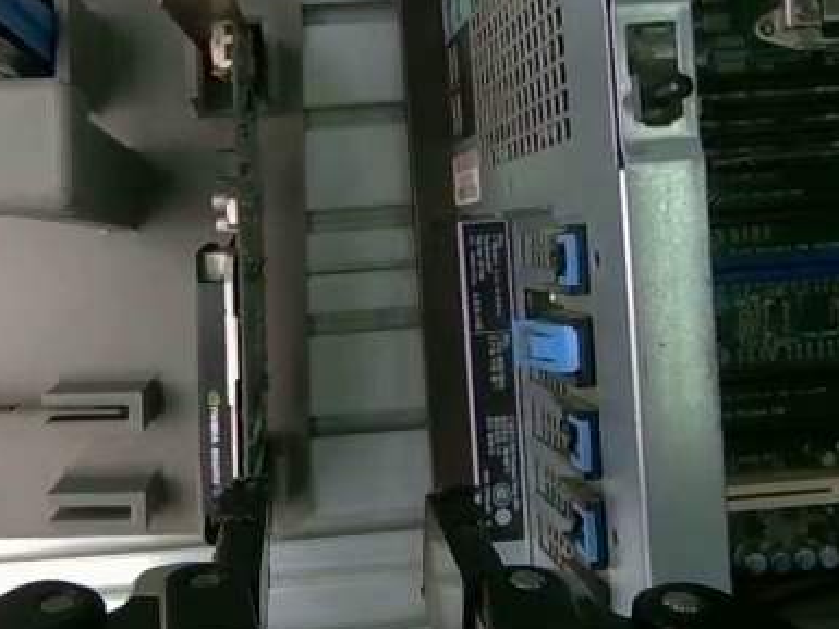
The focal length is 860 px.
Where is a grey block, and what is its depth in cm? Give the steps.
Pixel: (92, 501)
Edge pixels: (49, 502), (155, 502)
Span in pixels = 155 - 49 = 106 px
Real span ≈ 3.8 cm
Distance = focal length * real span / span in pixels = 860 * 3.8 / 106 = 30.8 cm
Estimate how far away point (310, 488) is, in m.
0.330
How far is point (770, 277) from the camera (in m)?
0.312
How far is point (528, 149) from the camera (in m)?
0.222
